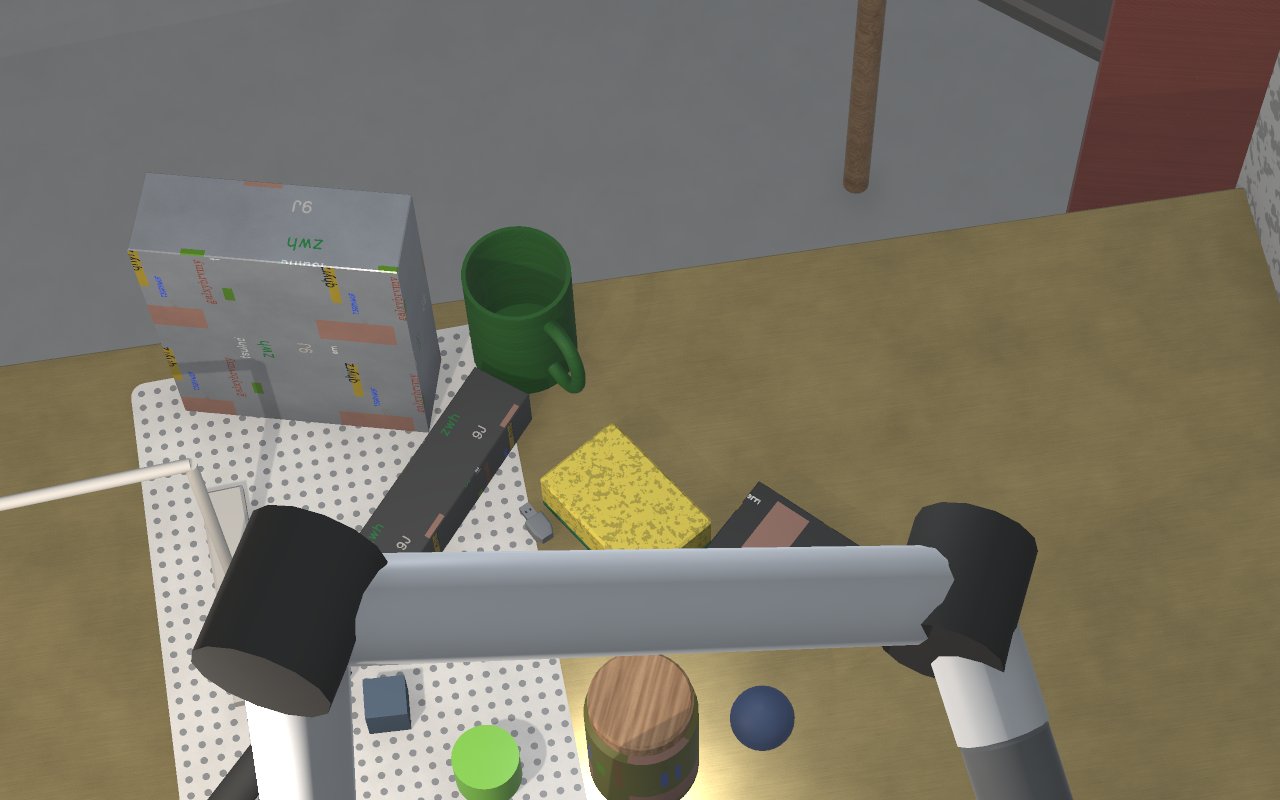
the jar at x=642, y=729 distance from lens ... 166 centimeters
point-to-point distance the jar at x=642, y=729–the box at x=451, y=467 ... 27 centimeters
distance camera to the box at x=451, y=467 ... 183 centimeters
